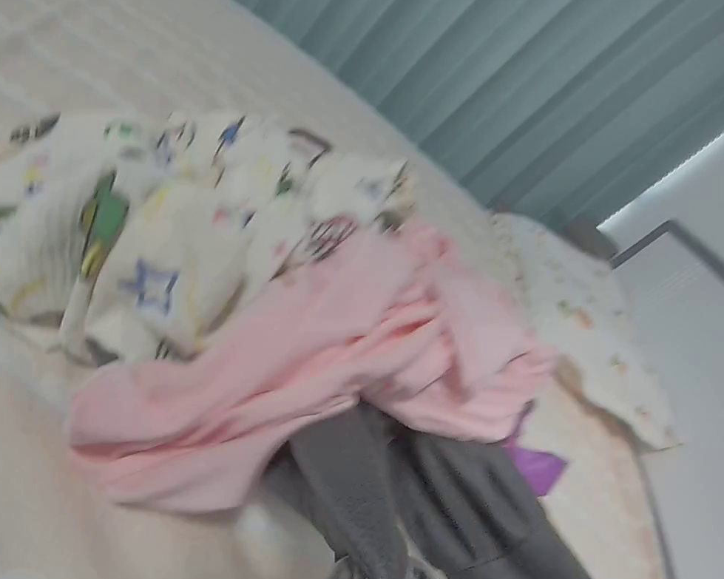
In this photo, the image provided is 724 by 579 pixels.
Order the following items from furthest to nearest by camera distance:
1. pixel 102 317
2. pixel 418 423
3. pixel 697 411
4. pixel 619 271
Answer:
pixel 619 271, pixel 697 411, pixel 418 423, pixel 102 317

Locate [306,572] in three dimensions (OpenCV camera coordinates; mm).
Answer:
(-29, 135, 152)

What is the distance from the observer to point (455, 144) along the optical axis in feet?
4.574

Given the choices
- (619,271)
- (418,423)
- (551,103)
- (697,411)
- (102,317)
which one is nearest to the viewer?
(102,317)

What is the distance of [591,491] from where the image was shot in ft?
1.437

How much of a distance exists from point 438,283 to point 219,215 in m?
0.117

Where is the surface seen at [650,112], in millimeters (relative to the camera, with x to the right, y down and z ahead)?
(1035, -700, 1168)

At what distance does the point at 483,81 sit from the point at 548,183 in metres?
0.456

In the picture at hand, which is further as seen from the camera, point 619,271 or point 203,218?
point 619,271

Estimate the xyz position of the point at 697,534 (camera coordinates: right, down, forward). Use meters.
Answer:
(0.587, 0.395, 0.431)

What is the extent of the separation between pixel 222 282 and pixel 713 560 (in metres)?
0.799

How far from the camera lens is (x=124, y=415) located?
0.125 metres

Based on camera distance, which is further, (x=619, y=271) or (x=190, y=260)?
(x=619, y=271)

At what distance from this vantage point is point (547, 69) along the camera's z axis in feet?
3.903

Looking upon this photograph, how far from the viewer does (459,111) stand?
4.361 feet

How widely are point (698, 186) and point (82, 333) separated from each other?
1.599 metres

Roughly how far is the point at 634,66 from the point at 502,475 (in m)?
1.565

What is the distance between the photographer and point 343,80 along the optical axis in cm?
133.9

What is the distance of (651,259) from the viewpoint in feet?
3.217

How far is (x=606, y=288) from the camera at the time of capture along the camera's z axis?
935 millimetres

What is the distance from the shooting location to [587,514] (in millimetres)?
384

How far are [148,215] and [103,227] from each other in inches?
0.75

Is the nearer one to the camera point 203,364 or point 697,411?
point 203,364
